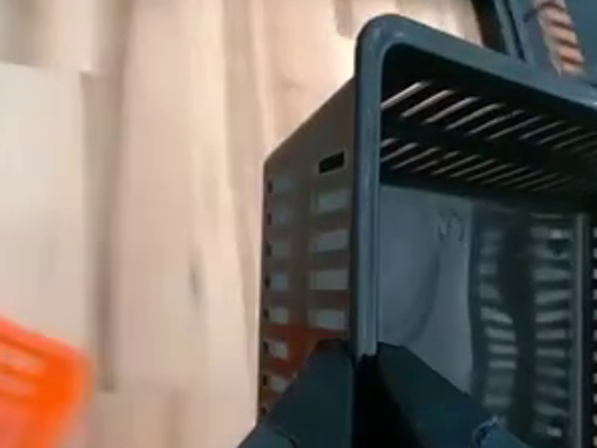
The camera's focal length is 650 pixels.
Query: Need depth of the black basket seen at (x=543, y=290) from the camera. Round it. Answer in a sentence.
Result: From the lens, the black basket seen at (x=543, y=290) is about 0.19 metres away.
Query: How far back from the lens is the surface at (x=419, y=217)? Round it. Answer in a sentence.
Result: The range from the camera to the surface at (x=419, y=217) is 0.18 metres.
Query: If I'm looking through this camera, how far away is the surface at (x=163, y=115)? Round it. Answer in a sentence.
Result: The surface at (x=163, y=115) sits 0.33 metres from the camera.
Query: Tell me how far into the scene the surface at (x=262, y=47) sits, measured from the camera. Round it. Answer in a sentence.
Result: From where the picture was taken, the surface at (x=262, y=47) is about 0.37 metres away.
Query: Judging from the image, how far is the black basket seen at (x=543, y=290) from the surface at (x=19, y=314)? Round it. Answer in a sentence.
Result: The vector from the black basket seen at (x=543, y=290) to the surface at (x=19, y=314) has a length of 0.20 metres.
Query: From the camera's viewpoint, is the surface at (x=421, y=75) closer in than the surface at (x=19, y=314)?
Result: yes
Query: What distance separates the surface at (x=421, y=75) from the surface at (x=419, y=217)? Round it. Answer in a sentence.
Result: From the surface at (x=421, y=75) to the surface at (x=419, y=217) it is 0.06 metres.
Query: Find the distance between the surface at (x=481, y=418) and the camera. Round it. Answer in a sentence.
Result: Relative to the camera, the surface at (x=481, y=418) sits at a depth of 0.08 metres.
